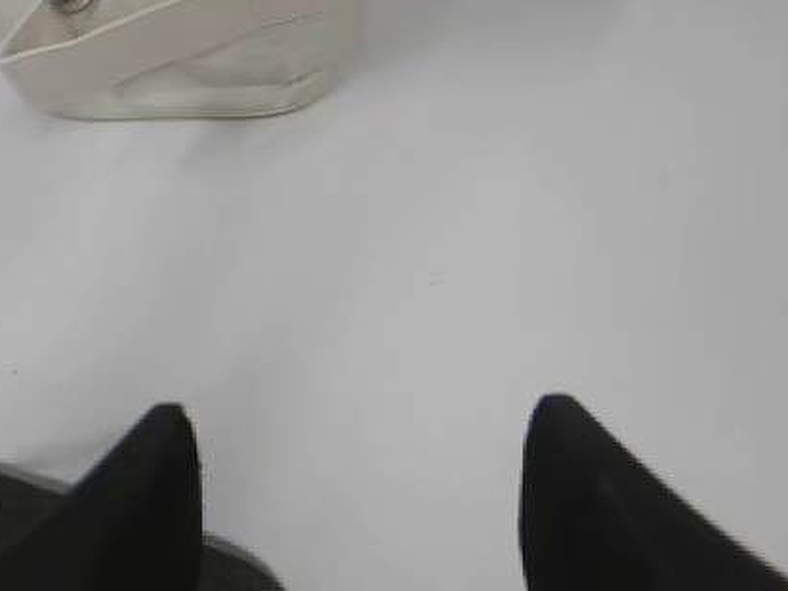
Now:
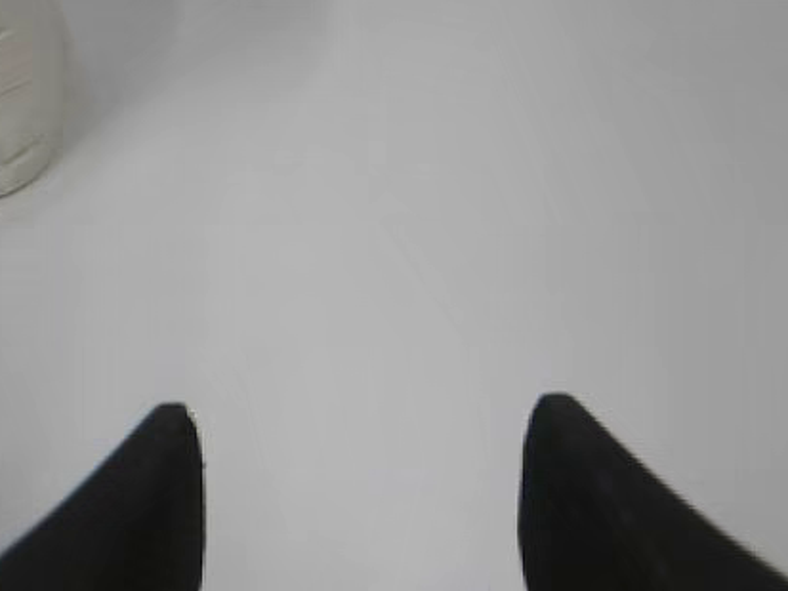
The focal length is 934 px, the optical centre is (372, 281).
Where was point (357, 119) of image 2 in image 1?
[638, 105]
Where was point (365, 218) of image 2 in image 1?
[625, 208]
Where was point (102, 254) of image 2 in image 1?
[356, 189]
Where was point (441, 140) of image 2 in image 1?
[725, 144]
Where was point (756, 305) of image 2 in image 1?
out of view
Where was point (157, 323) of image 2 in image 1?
[395, 267]
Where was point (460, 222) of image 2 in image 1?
[728, 234]
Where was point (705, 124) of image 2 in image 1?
out of view
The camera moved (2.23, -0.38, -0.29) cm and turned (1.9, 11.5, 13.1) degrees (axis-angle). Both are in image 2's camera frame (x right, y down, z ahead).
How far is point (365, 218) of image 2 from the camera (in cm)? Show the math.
Match in image 1: (625, 208)
Lens distortion: small
Without the rotation = (625, 208) rotated by (-1.9, -11.5, -13.1) degrees = (414, 208)
Shift in x = 414 - 365 = 49 px
Pixels from centre = 414 - 372 = 42 px
Depth = (focal length × move right - pixels from centre × move ahead) / shift = (934 × 2.23 - 42 × (-0.29)) / 49 = (2082.82 - (-12.18)) / 49 = 2095 / 49 = 42.8 cm
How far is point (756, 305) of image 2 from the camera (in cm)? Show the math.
Match in image 1: out of view, so can't triangulate
Depth by eye ≈ 39.0 cm
